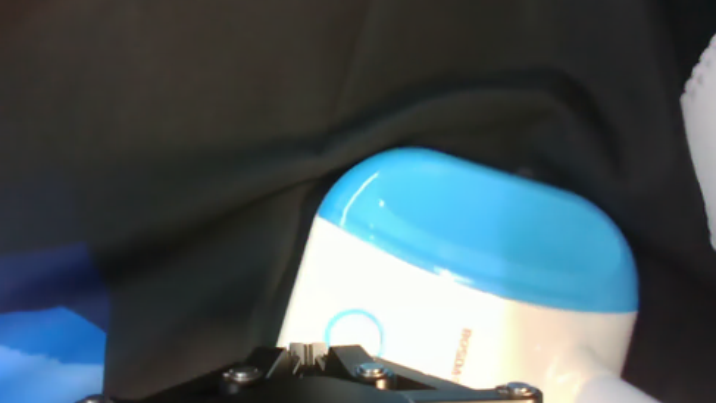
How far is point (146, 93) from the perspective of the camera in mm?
285

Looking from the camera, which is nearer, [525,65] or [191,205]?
[191,205]

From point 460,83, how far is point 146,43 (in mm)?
144

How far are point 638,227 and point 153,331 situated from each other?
0.729ft

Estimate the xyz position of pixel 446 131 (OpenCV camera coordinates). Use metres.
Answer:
(0.041, -0.032, 0.307)

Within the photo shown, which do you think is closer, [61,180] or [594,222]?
[61,180]

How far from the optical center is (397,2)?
303 millimetres

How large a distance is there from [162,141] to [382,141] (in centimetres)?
9.9

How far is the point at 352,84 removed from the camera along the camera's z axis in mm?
302

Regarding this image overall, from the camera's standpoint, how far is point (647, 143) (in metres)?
0.303

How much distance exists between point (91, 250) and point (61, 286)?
2.0 cm

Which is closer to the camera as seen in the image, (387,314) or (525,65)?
(387,314)

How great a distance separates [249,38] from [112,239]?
10.7cm

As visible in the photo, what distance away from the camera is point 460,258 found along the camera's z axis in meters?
0.291

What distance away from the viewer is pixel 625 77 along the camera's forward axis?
0.308m

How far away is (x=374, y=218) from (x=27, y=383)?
16.6 cm

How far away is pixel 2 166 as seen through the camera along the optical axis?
27.7 cm

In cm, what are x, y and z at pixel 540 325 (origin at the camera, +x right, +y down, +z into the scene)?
(7.9, 5.3, 29.6)

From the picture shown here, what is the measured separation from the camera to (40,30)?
275mm

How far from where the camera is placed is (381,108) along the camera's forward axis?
12.01 inches

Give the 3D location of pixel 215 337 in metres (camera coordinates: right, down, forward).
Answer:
(-0.064, 0.061, 0.298)
